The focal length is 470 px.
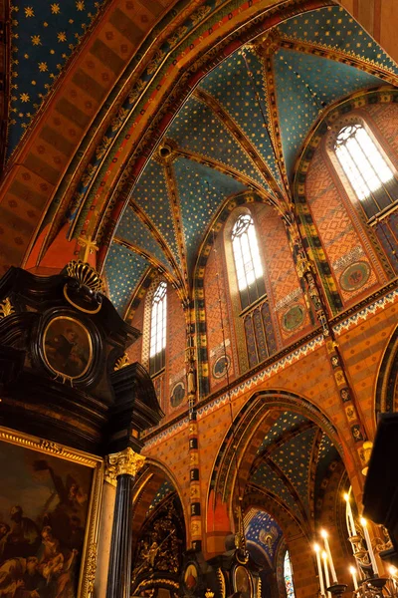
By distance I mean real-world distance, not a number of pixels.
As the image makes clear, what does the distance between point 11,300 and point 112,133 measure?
12.2 feet

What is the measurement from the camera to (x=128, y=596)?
4.70 m

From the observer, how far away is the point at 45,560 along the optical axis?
4543 mm

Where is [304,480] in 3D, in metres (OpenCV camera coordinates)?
(2.81, 4.82, 12.59)

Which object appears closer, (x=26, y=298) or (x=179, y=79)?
(x=26, y=298)

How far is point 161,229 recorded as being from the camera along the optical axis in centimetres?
1434

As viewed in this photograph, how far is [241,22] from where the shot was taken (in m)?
7.93

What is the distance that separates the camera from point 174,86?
325 inches

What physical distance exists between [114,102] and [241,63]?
5394mm

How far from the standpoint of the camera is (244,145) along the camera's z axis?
12500mm

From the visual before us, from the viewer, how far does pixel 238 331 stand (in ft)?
39.1

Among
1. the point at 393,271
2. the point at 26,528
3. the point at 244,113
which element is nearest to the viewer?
the point at 26,528

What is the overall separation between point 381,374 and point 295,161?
257 inches

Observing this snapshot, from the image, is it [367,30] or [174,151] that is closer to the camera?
[367,30]

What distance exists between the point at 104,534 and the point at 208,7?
780 centimetres

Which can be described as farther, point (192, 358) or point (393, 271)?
point (192, 358)

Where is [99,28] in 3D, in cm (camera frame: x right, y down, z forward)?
(-152, -412, 723)

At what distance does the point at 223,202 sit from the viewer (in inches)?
565

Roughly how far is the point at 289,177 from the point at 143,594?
11653 millimetres

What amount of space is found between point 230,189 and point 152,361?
5.71m

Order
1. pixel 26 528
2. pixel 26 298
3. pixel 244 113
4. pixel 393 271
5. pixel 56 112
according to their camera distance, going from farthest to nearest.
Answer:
1. pixel 244 113
2. pixel 393 271
3. pixel 56 112
4. pixel 26 298
5. pixel 26 528

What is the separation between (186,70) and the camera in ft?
27.4

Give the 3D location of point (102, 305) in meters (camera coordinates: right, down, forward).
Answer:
(-1.29, 0.09, 6.36)
